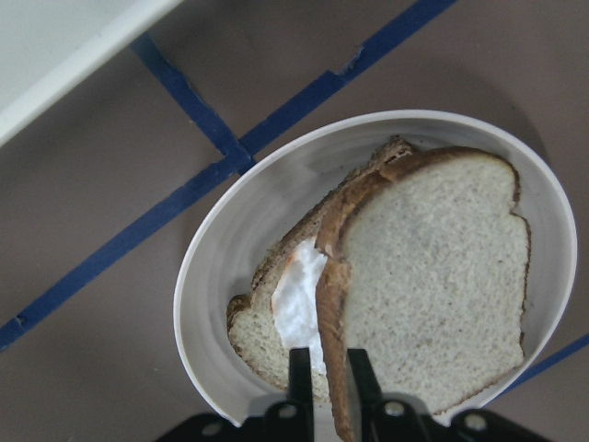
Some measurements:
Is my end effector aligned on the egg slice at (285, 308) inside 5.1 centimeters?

Yes.

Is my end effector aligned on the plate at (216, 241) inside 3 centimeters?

No.

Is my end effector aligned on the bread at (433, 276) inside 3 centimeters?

No.

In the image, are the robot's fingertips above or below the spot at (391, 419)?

Above.

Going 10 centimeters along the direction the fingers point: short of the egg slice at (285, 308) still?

No.

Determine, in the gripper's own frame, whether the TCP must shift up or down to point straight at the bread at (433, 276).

Up.

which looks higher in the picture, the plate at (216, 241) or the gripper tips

The plate at (216, 241).

